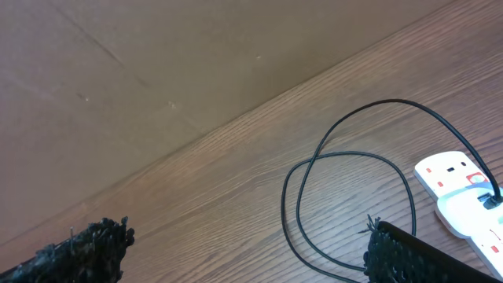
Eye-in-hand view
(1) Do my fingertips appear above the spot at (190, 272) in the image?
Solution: yes
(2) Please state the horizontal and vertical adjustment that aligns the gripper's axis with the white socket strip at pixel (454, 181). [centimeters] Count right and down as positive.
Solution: 26.8, 11.6
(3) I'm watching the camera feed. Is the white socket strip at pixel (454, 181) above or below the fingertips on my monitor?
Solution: above
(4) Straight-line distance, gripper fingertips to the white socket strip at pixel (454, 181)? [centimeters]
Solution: 35.8
